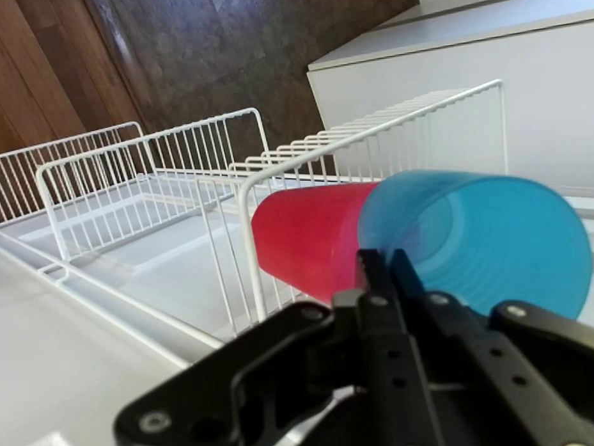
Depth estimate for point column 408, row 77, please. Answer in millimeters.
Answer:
~1138 millimetres.
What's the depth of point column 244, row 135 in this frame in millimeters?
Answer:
~1247 millimetres.
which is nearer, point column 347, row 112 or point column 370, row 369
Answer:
Point column 370, row 369.
